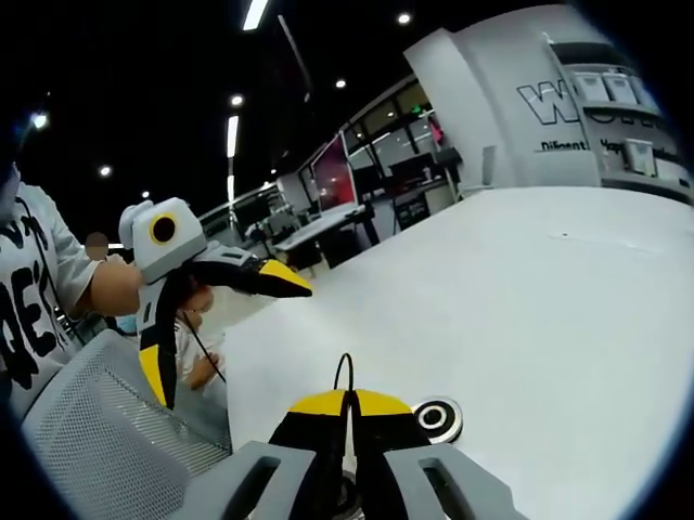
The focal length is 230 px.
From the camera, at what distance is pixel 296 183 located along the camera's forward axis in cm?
499.6

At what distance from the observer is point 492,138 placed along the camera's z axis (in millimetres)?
1570

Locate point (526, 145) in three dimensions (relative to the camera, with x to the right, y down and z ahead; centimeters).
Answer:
(159.2, -117.2, 135.6)

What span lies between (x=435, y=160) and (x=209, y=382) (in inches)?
108.33

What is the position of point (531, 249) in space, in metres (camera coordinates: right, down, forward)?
(0.308, -0.044, 0.298)

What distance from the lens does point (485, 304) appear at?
24.0 cm

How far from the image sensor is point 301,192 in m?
5.07

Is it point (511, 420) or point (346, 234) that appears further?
point (346, 234)

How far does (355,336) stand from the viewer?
290 mm

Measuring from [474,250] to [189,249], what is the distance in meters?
0.44

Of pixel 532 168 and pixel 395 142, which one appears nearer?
pixel 532 168

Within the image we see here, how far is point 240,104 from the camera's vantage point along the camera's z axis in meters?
2.13

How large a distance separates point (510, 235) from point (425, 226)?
300 millimetres

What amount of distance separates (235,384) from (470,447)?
30.0cm

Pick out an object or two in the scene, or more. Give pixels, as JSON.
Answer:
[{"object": "held ring", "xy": [343, 374]}]

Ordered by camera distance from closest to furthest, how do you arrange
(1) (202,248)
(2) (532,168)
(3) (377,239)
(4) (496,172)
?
(1) (202,248)
(3) (377,239)
(2) (532,168)
(4) (496,172)

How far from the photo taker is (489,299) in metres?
0.24

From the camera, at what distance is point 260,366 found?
298 millimetres
